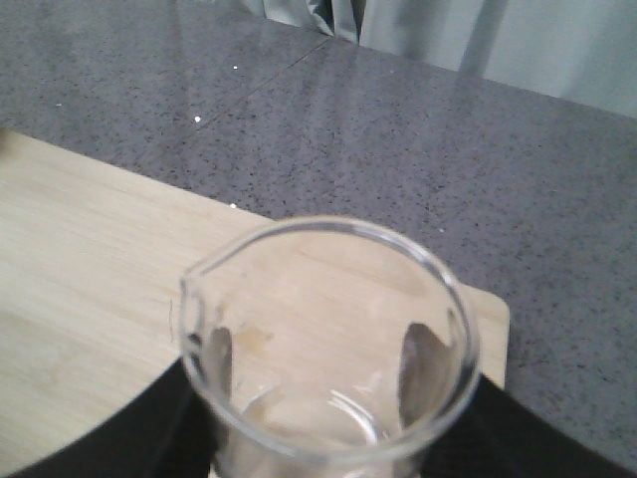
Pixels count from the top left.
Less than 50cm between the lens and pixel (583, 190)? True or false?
true

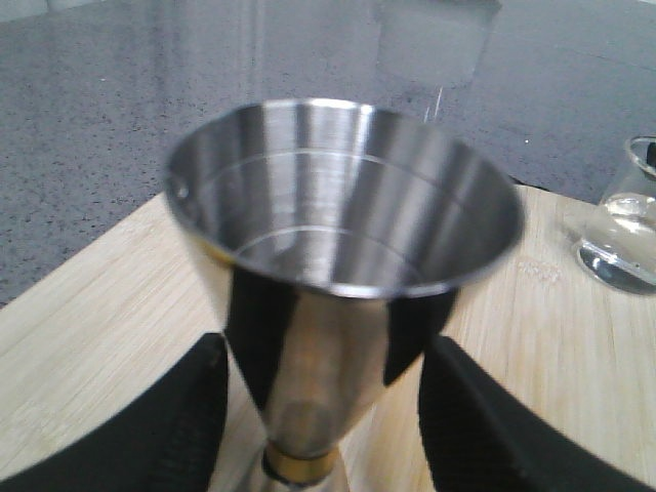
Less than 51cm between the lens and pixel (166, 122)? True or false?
true

